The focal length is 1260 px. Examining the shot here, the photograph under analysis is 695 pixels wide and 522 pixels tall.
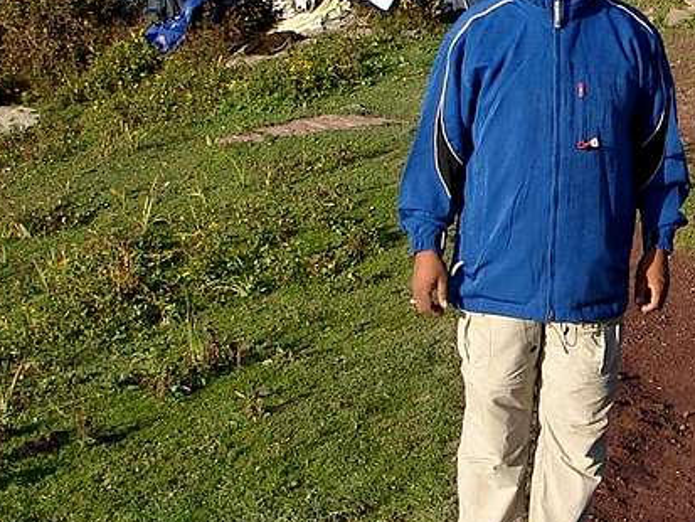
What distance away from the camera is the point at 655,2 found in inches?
710

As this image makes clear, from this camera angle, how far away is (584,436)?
3.75 metres

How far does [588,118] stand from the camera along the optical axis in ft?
11.8

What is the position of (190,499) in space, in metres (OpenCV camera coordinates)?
(-0.63, 0.97, 5.52)

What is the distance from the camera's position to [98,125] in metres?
14.7

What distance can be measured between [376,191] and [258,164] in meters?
1.69

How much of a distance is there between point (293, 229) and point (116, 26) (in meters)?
9.40

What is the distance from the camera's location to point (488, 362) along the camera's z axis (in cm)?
377

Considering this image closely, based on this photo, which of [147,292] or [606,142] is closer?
[606,142]

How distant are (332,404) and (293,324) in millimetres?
1547

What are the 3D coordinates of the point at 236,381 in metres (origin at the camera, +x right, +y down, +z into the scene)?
(-0.57, 0.62, 6.97)

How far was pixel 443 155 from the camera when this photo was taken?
3761 mm

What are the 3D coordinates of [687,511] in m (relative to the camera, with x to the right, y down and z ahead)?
(1.32, 0.97, 4.91)

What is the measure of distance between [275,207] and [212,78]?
19.8ft

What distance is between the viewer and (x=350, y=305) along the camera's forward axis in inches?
313

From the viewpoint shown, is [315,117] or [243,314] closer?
[243,314]

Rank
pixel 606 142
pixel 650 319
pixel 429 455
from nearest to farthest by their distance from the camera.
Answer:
pixel 606 142, pixel 429 455, pixel 650 319

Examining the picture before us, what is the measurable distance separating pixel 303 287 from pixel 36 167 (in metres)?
6.02

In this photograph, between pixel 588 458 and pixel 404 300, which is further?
pixel 404 300

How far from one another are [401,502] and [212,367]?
2353mm

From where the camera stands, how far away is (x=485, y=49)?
12.0 feet

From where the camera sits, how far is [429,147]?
3.76m

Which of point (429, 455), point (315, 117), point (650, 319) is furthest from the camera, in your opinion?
point (315, 117)
